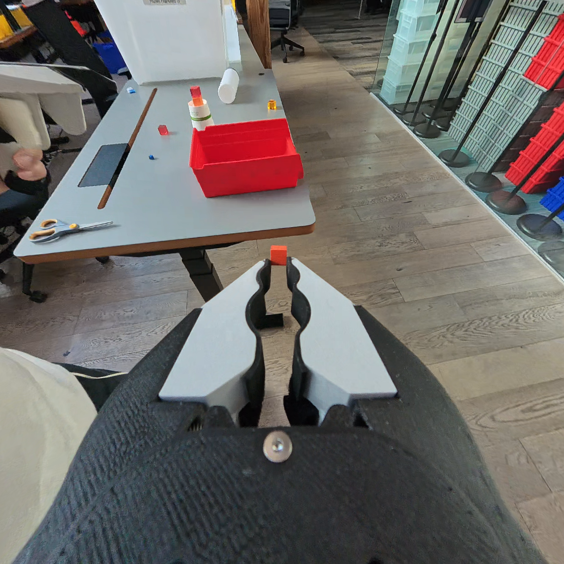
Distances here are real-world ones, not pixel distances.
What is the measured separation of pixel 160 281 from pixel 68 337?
0.532m

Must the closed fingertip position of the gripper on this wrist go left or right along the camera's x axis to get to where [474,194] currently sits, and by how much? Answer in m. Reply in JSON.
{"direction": "right", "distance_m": 1.471}

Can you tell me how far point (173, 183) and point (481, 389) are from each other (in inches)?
58.63

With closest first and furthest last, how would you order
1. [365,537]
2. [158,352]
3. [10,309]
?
[365,537]
[158,352]
[10,309]

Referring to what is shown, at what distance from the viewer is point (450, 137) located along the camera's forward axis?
89.63 inches

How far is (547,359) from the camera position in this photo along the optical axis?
1122mm

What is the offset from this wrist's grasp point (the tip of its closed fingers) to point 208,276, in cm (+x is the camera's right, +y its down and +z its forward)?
(-26.0, -0.6, 68.4)

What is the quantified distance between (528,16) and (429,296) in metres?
2.010

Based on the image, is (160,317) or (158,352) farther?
(160,317)

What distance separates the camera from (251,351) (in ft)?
0.250

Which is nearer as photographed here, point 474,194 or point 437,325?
point 437,325

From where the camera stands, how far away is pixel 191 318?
0.090 meters

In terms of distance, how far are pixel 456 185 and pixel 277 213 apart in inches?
76.62

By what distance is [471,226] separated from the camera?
1623 mm

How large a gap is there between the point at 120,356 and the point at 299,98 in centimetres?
329.1

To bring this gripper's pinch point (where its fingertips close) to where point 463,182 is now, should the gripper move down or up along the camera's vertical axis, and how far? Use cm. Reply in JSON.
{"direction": "up", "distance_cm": 77.8}

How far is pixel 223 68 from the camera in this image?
117.1cm

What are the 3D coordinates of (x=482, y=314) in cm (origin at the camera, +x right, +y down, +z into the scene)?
(106.7, 17.3, 125.9)

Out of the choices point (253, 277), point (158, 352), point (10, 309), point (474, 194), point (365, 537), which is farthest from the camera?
point (474, 194)

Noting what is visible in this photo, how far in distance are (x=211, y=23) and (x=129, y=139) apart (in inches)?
26.64

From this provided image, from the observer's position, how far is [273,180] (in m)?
0.659

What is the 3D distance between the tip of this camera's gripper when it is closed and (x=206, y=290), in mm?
806

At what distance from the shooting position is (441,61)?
235.6cm

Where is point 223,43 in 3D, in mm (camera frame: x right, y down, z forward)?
(-269, -1107, 1097)

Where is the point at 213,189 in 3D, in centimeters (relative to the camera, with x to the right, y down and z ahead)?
(-19.1, -25.6, 65.8)

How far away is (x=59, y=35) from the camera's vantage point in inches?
53.41

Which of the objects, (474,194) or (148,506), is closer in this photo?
(148,506)
